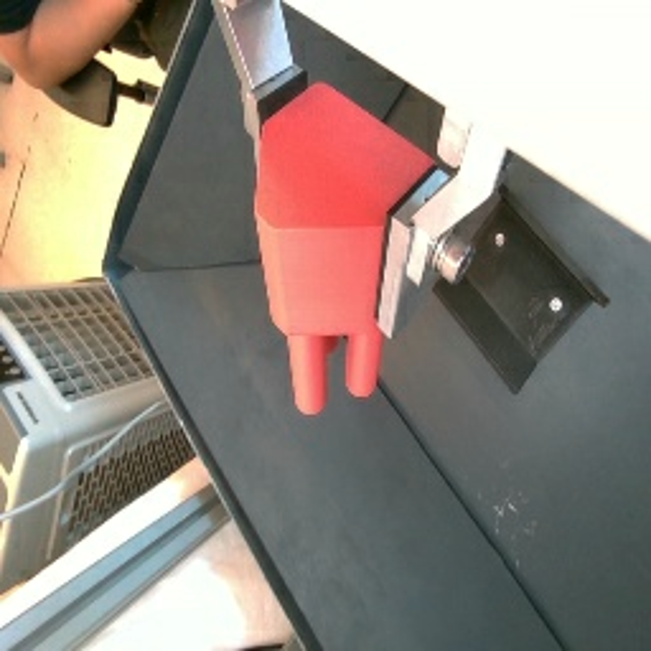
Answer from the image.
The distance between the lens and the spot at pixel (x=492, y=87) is 6.9 cm.
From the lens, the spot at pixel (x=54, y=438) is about 81.4 cm away.
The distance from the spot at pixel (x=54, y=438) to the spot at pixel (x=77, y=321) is 35.2 cm.
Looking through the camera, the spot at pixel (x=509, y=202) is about 37.6 cm away.
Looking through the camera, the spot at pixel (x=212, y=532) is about 49.3 cm away.
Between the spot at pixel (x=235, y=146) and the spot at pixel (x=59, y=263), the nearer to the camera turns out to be the spot at pixel (x=235, y=146).
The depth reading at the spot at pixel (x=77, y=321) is 108.9 cm.
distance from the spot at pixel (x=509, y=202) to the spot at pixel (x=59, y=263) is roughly 229.3 cm
